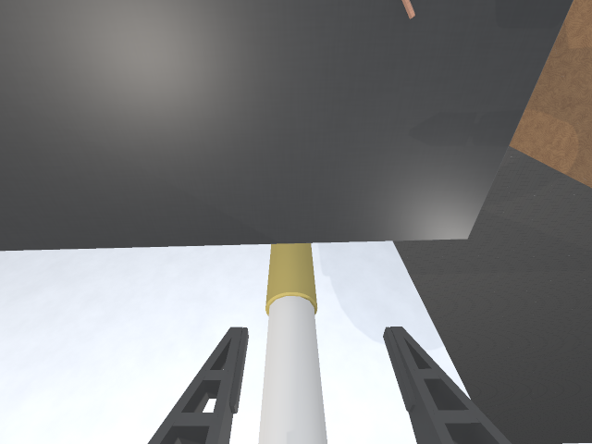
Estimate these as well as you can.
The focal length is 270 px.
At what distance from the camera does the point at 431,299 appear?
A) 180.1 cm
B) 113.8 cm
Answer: A)
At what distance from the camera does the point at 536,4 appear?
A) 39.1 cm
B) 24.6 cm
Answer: B)
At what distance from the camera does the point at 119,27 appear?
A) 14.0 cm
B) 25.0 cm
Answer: B)
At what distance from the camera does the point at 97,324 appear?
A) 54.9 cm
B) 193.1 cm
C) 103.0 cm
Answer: A)
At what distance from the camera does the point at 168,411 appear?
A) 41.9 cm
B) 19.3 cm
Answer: A)
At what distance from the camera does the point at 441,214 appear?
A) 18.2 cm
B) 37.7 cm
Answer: B)
